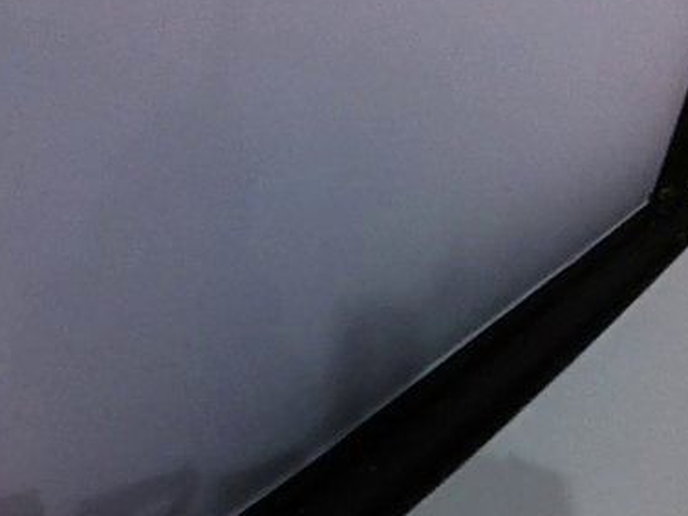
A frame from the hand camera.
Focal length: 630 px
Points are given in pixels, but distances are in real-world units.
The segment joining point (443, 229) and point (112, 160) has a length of 16 cm.
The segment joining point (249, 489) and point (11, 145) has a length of 18 cm.
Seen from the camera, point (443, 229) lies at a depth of 27 cm.
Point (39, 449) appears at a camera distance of 16 cm.
